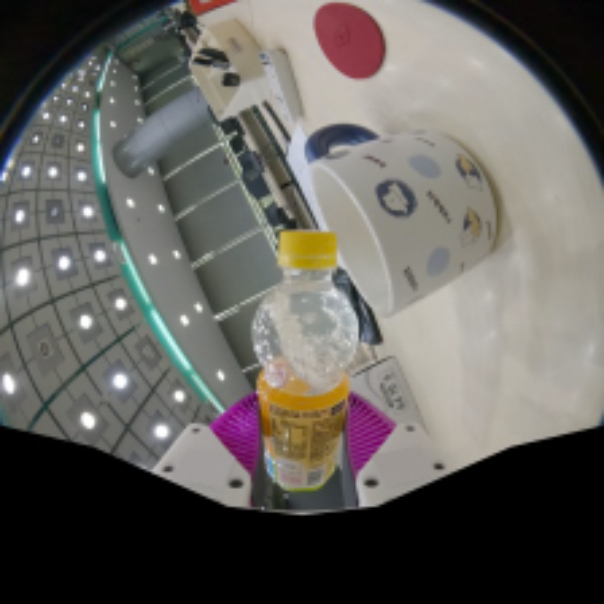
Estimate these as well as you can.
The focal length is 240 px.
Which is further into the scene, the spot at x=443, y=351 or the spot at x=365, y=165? spot at x=443, y=351
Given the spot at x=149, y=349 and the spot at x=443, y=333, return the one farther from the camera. spot at x=149, y=349
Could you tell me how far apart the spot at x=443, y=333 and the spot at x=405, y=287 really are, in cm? 18.1
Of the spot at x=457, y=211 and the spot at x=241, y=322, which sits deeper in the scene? spot at x=241, y=322
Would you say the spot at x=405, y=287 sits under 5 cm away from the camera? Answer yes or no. no
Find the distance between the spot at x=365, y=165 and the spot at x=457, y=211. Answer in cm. 4.3
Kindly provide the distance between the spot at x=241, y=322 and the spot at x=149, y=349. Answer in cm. 273.1
